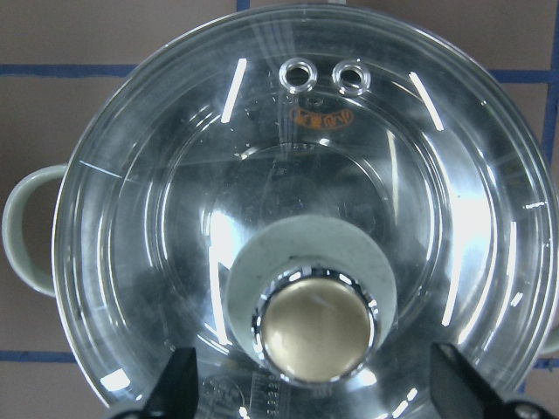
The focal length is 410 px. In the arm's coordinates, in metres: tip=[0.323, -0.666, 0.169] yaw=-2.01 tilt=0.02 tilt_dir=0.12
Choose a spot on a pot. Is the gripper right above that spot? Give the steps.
Pot: pixel (320, 255)
Spot straight below the gripper: (311, 355)
Gap right in the image: about 0.003 m
Gap up in the image: about 0.042 m
Image right, in the arm's axes = (cos(yaw), sin(yaw)) = (cos(-2.01), sin(-2.01)) = (-0.425, -0.905)
Image up, in the arm's axes = (-sin(yaw), cos(yaw)) = (0.905, -0.425)
Move = gap right * image right + gap up * image up = 0.003 * (-0.425, -0.905) + 0.042 * (0.905, -0.425) = (0.037, -0.021) m
New position = tip + move = (0.323, -0.666) + (0.037, -0.021) = (0.360, -0.687) m
Distance to move = sqrt(0.037^2 + (-0.021)^2) = 0.043 m
Lined up (within 0.02 m)? 0.043 >= 0.02, so no
